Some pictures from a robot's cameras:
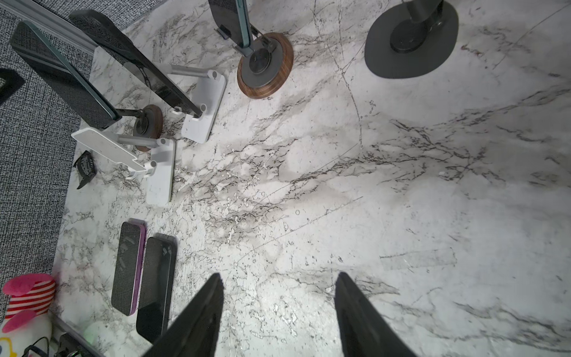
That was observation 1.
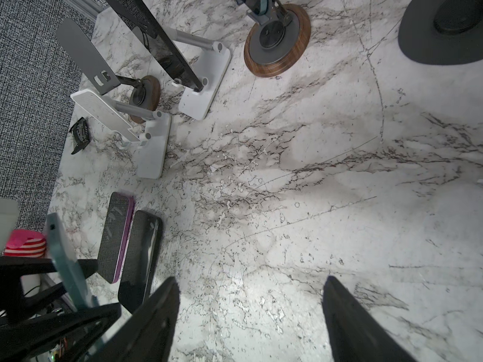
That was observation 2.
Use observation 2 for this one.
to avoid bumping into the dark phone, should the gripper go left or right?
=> right
